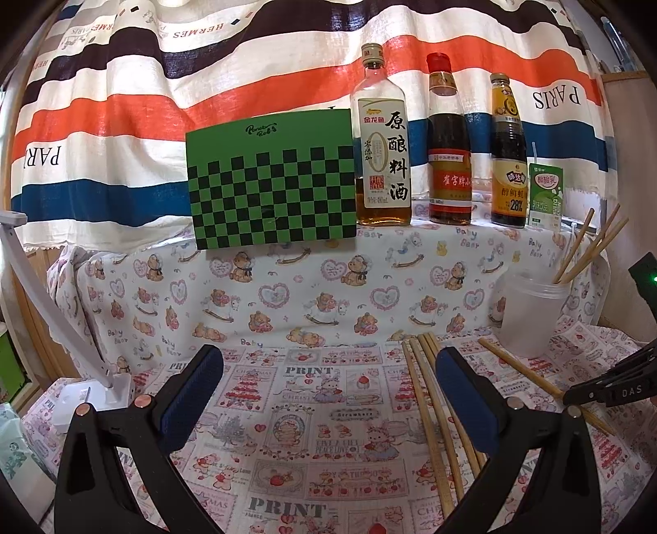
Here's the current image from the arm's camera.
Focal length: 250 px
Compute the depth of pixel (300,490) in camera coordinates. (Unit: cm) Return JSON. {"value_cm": 13.1}
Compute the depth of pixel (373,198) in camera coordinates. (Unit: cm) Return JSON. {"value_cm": 29.0}
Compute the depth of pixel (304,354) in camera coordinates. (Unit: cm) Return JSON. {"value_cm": 30.3}
